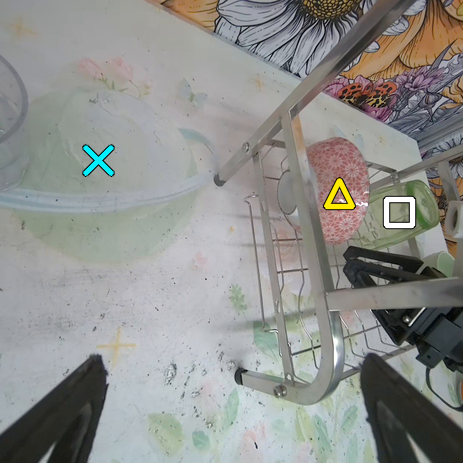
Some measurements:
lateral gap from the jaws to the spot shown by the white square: 21.5 cm to the right.
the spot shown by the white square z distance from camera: 33.3 cm.
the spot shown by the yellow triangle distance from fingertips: 20.6 cm.
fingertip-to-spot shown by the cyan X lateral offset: 14.4 cm to the left.
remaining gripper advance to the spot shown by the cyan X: 21.9 cm.
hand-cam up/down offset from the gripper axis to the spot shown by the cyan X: 1.8 cm up.
